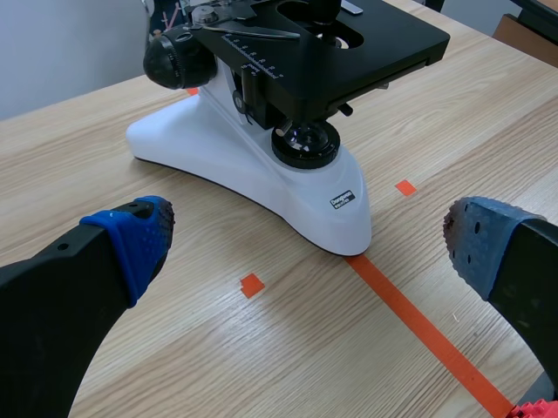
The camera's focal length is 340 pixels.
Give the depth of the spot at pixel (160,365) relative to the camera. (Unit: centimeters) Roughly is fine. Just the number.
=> 28
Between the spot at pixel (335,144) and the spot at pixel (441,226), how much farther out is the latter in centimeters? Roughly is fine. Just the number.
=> 5
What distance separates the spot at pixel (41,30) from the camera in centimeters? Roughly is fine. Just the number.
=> 107
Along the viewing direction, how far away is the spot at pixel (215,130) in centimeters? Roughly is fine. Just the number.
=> 37
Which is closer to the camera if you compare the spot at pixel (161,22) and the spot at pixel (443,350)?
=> spot at pixel (443,350)
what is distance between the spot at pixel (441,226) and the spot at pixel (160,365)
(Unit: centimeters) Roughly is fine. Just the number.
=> 31
